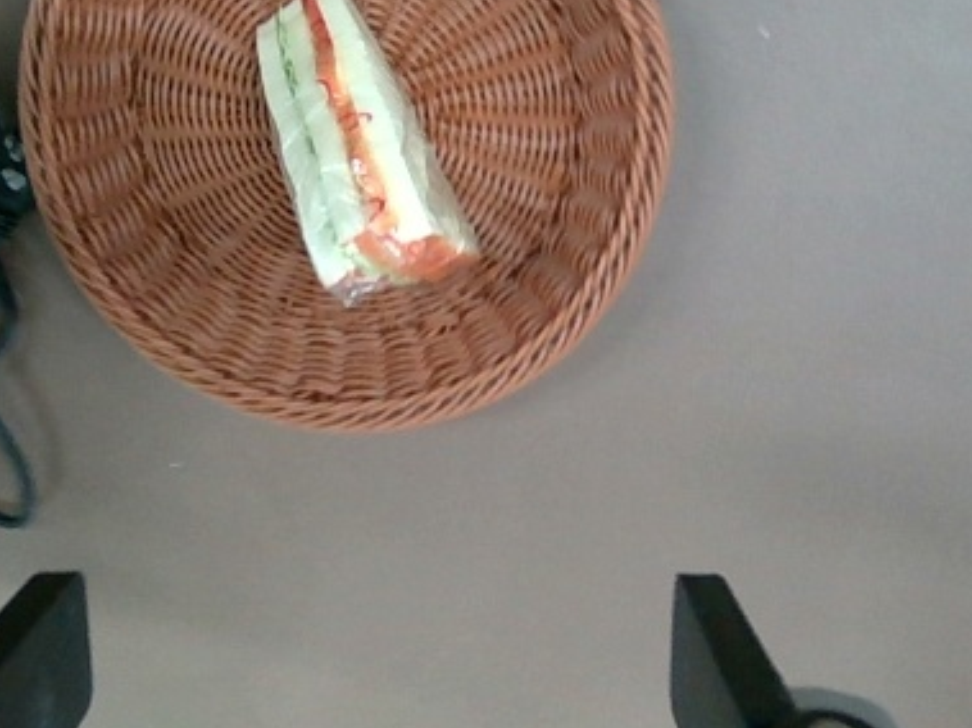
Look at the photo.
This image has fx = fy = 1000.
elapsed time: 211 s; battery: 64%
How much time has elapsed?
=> 211 s
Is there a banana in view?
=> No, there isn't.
Give me the side offset to the sandwich at (357, 142), measured from the fingertips. (in centimetres) Round it. Answer in a sentence.
=> Taken left-right from the claw, the sandwich at (357, 142) is located 3 cm to the left.
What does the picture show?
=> A wrapped sandwich lies in a round brown wicker basket on a grey surface, with dark gripper fingers at the bottom edge.
